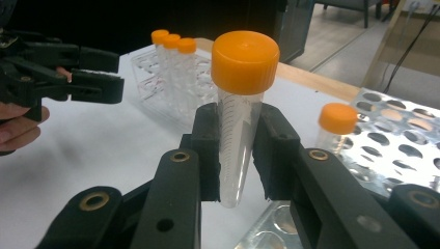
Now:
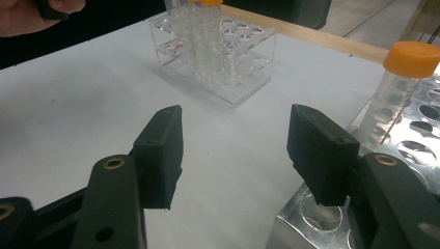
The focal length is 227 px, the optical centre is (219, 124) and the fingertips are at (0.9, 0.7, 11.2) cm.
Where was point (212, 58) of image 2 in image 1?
[188, 97]
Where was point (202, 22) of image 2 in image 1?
[179, 65]
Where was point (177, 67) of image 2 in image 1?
[157, 102]
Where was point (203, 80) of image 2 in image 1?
[181, 115]
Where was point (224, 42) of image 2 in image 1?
[199, 83]
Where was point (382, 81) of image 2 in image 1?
[319, 133]
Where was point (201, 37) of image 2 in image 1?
[178, 79]
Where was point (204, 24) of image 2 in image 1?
[181, 67]
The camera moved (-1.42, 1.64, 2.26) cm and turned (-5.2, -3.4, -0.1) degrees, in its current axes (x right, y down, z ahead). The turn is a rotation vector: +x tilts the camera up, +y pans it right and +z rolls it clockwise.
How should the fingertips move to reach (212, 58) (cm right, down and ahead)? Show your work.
In image 1: (188, 97)
Lens distortion: small
With the camera's turn undone = (188, 97) rotated by (5.2, 3.4, 0.1) degrees = (201, 76)
Disparity in y = 76 - 58 = 18 px
Pixels from centre = 76 - 124 = -48 px
Depth = (focal length * move down - pixels from centre * move ahead) / disparity = (227 * 1.64 - (-48) * 2.26) / 18 = (372.28 - (-108.48)) / 18 = 480.76 / 18 = 26.7 cm
Right of the camera = (x - centre x) * depth / focal length = (212 - 219) * 26.7 / 227 = -0.8 cm
Down from the camera = (y - centre y) * depth / focal length = (58 - 124) * 26.7 / 227 = -7.8 cm
Offset = (right, down, depth) - fingertips = (-0.8, -7.8, 26.7) - (0.9, 0.7, 11.2) = (-1.7, -8.5, 15.5) cm
Between the fingers? no
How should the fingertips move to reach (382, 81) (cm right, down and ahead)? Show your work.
In image 1: (319, 133)
Lens distortion: small
With the camera's turn undone = (319, 133) rotated by (5.2, 3.4, 0.1) degrees = (336, 113)
Disparity in x = 336 - 382 = -46 px
Pixels from centre = 336 - 219 = 117 px
Depth = (focal length * move right - pixels from centre * move ahead) / disparity = (227 * (-1.42) - 117 * 2.26) / (-46) = (-322.34 - 264.42) / (-46) = -586.76 / (-46) = 12.8 cm
Right of the camera = (x - centre x) * depth / focal length = (382 - 219) * 12.8 / 227 = 9.2 cm
Down from the camera = (y - centre y) * depth / focal length = (81 - 124) * 12.8 / 227 = -2.4 cm
Offset = (right, down, depth) - fingertips = (9.2, -2.4, 12.8) - (0.9, 0.7, 11.2) = (8.3, -3.1, 1.6) cm
Between the fingers? no
